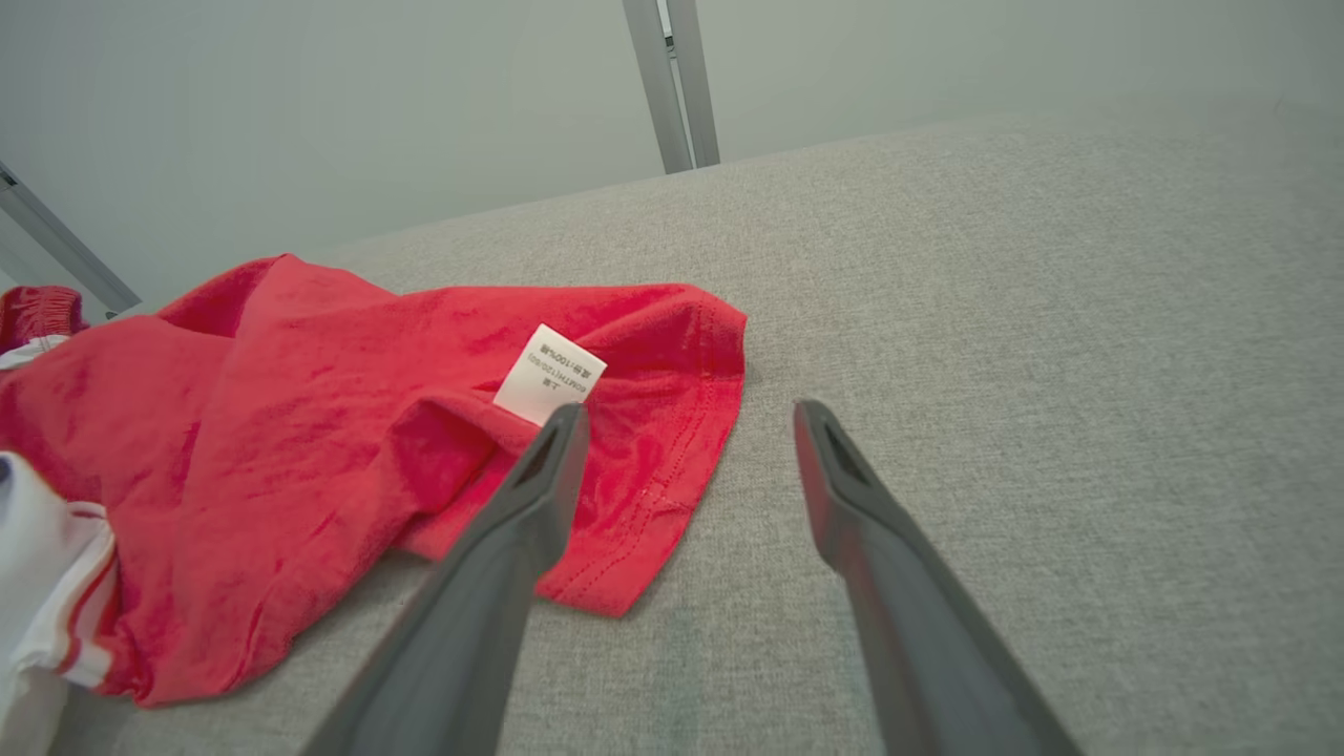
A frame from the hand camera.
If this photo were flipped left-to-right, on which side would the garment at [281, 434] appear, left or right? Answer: right
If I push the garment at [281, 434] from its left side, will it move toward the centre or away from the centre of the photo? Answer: toward the centre
